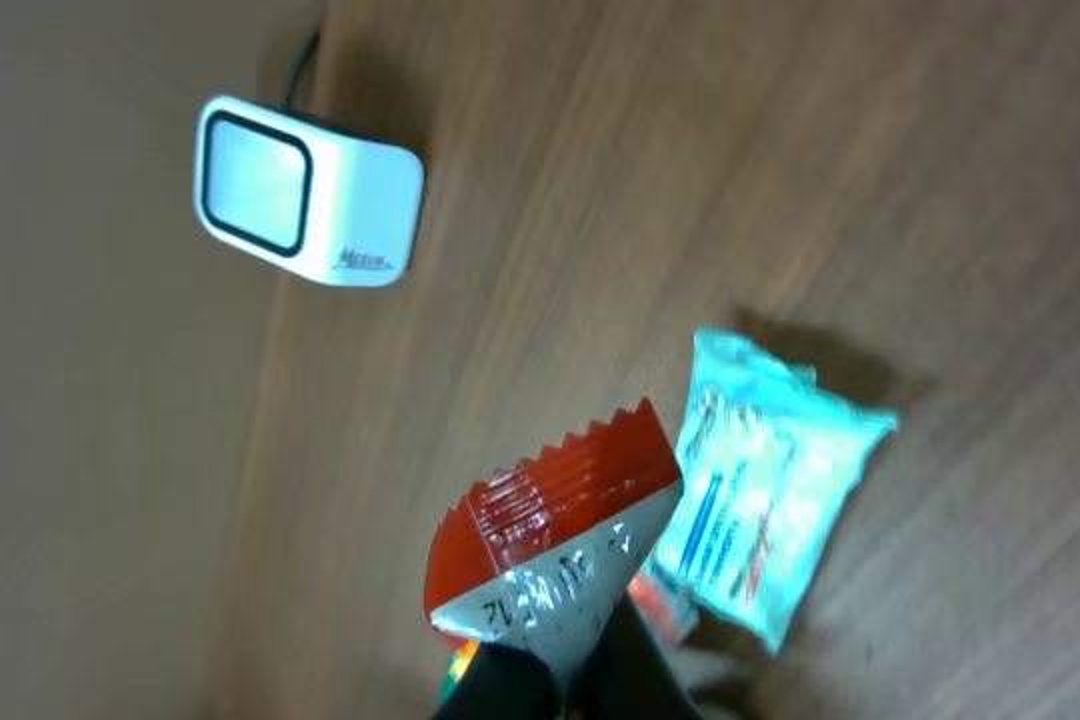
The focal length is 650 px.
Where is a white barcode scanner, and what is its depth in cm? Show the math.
Location: (307, 191)
Edge pixels: (197, 166), (414, 231)
Size in the image = √((414 − 197)² + (231 − 166)²) = 227 px
Actual size ≈ 14.0 cm
Depth = focal length × actual size ÷ size in the image = 650 × 14.0 ÷ 227 = 40.1 cm
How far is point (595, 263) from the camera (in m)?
0.332
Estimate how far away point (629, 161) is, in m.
0.311
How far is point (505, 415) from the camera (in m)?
0.388
